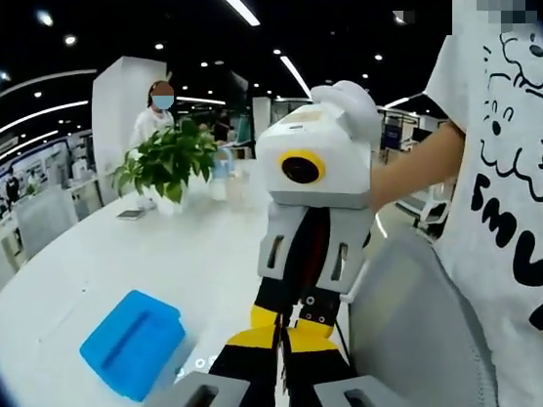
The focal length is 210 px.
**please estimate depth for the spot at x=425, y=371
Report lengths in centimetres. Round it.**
Roughly 11 centimetres from the viewpoint.

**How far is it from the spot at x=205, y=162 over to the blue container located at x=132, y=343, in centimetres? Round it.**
About 61 centimetres.

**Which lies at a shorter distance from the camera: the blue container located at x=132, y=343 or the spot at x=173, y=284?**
It's the blue container located at x=132, y=343.

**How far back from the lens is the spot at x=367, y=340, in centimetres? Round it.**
It's 23 centimetres away.

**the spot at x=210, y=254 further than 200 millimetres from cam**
Yes.

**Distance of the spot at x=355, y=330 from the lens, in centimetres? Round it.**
That's 27 centimetres.

